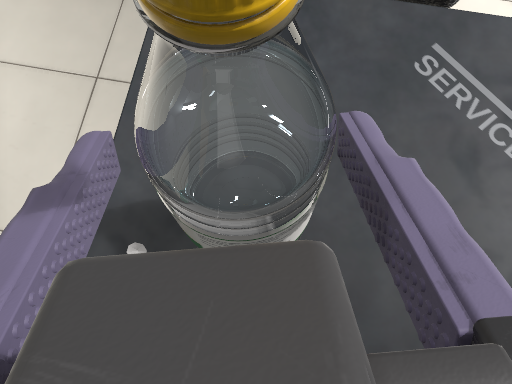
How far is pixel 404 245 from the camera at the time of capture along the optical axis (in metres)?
0.103

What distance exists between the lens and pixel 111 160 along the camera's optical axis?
0.521 feet

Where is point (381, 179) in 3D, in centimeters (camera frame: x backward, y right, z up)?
(-12.3, 3.4, 0.3)

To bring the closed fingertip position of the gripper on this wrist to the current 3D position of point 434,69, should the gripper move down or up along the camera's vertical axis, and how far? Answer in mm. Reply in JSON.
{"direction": "up", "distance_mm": 63}

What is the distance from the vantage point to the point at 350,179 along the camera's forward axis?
0.499 feet

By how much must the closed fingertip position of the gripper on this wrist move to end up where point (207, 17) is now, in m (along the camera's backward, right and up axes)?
(0.096, 0.003, 0.009)

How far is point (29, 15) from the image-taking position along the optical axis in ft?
3.805

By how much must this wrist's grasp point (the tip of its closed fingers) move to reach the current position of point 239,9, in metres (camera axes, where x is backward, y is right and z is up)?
(0.096, 0.008, 0.010)

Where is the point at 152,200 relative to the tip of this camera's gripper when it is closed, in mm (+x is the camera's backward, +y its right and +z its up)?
(-109, -52, -23)

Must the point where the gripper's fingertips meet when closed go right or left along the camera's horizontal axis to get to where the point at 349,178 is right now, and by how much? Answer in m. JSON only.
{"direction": "right", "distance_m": 0.042}

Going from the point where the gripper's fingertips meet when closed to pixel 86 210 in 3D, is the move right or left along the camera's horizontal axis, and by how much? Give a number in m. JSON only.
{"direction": "left", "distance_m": 0.038}

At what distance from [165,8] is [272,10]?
0.69 inches

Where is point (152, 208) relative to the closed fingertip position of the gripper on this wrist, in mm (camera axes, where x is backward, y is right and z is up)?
(-108, -52, -28)

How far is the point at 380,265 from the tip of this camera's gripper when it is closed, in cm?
14.0

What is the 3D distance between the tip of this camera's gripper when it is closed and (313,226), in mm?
119

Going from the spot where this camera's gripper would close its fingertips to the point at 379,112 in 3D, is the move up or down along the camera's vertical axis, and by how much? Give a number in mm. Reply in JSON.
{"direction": "up", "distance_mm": 33}

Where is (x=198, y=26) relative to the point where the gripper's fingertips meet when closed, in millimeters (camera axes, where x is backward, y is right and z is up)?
(93, 1, 9)

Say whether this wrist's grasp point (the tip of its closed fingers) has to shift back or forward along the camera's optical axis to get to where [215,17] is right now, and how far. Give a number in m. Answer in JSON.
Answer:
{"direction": "back", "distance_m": 0.096}
